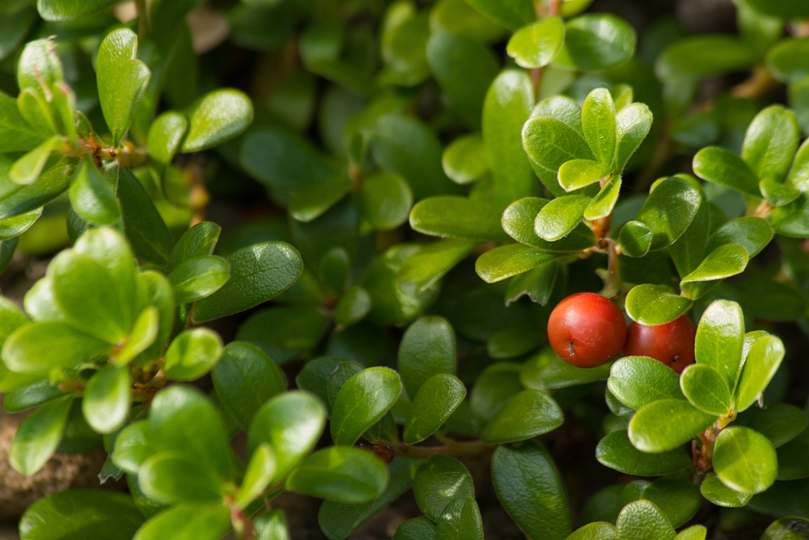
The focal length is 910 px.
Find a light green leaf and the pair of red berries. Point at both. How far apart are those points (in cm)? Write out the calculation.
Light green leaf: pixel (744, 460), depth ≈ 9.1 cm
Pair of red berries: pixel (611, 334), depth ≈ 9.8 cm
Offset in the image plane ≈ 1.7 cm
Depth offset = 9.8 - 9.1 = 0.7 cm
Total distance = √(offset in the image plane² + depth offset²) = √(1.7² + 0.7²) = 1.8 cm
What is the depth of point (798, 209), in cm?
10.5
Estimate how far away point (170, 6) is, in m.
0.126
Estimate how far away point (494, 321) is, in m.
0.122
